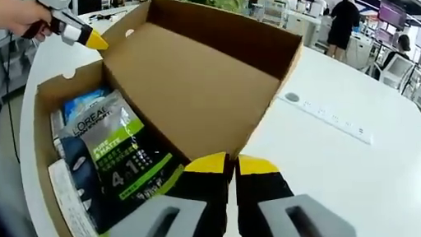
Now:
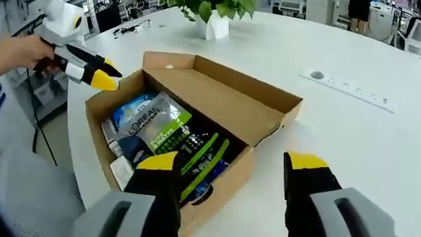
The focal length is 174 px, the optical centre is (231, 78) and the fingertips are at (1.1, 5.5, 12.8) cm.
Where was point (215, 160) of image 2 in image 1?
[166, 189]
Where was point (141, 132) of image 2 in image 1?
[85, 135]
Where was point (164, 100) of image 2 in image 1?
[116, 101]
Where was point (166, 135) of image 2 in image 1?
[111, 145]
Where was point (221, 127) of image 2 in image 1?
[175, 148]
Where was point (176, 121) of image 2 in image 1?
[125, 129]
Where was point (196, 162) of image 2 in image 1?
[142, 186]
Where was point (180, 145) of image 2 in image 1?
[125, 161]
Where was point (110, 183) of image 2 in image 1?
[44, 191]
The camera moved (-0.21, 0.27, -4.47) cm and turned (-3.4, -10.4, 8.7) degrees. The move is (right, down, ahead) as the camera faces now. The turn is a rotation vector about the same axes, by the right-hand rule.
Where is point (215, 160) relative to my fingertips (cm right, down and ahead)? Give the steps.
Match in image 1: (166, 189)
Lens distortion: too large to triangulate
Depth ≈ 18.2 cm
Right of the camera ≈ -1.8 cm
Down from the camera ≈ 9.4 cm
From the fingertips = (right, down, depth) - fingertips = (-1.8, 9.4, 18.2) - (1.1, 5.5, 12.8) = (-2.9, 3.9, 5.4) cm
Would closing now pinch that exact spot? no
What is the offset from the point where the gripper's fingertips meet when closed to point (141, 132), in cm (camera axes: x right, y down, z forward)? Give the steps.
Match in image 1: (85, 135)
Lens distortion: too large to triangulate
Depth ≈ 22.7 cm
Right of the camera ≈ -13.6 cm
Down from the camera ≈ 8.2 cm
From the fingertips = (right, down, depth) - fingertips = (-13.6, 8.2, 22.7) - (1.1, 5.5, 12.8) = (-14.7, 2.7, 9.9) cm
Would closing now pinch that exact spot? no
